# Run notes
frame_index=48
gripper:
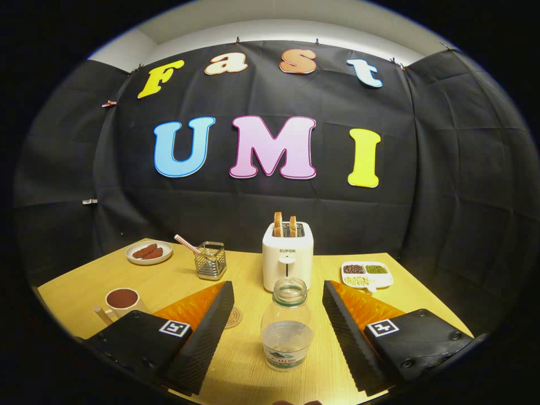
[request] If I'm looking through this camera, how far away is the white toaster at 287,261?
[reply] around 397 mm
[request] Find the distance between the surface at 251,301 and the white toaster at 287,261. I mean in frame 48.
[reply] around 150 mm
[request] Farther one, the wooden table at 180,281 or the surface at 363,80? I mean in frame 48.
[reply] the surface at 363,80
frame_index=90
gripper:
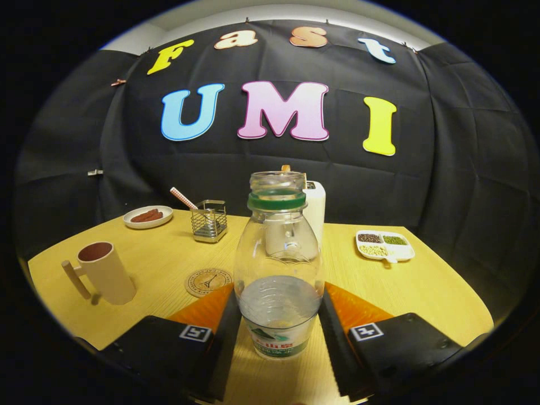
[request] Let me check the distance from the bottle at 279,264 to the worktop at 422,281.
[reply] around 373 mm
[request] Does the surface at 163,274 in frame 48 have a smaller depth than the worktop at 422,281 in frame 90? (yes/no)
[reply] no
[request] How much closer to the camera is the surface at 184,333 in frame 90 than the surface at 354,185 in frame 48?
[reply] 653 mm
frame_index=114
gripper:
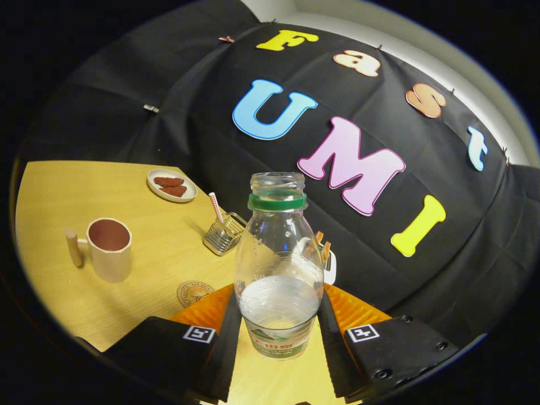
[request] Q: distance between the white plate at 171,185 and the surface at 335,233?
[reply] around 670 mm
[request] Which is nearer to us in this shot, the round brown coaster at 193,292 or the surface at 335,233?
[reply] the round brown coaster at 193,292
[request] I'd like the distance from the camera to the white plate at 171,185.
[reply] around 661 mm
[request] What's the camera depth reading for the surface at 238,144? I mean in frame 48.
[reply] around 719 mm
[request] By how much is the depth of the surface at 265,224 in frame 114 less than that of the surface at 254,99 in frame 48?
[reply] 602 mm
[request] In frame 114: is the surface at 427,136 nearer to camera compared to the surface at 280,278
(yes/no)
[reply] no
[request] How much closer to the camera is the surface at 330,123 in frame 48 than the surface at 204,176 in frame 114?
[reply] 122 mm
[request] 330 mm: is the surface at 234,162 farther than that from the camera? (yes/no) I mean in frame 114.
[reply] yes
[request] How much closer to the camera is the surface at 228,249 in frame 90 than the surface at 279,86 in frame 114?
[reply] 243 mm
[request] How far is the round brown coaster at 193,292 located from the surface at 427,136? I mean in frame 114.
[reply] around 990 mm
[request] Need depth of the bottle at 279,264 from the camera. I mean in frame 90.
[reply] around 95 mm
